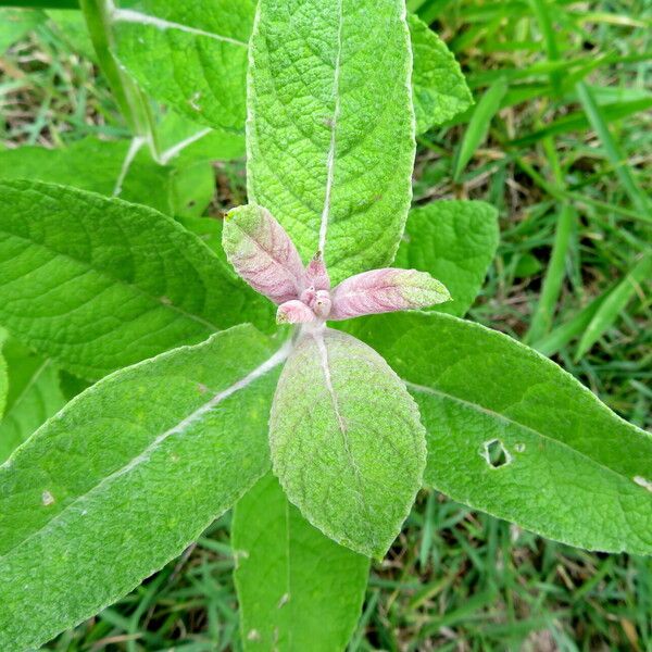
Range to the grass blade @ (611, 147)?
The depth is 50.1 centimetres.
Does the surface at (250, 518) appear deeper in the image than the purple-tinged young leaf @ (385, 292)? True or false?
True
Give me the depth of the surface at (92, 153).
Looks like 41.0 centimetres.
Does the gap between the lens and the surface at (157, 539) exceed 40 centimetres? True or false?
False
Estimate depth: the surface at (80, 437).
26.6 centimetres.
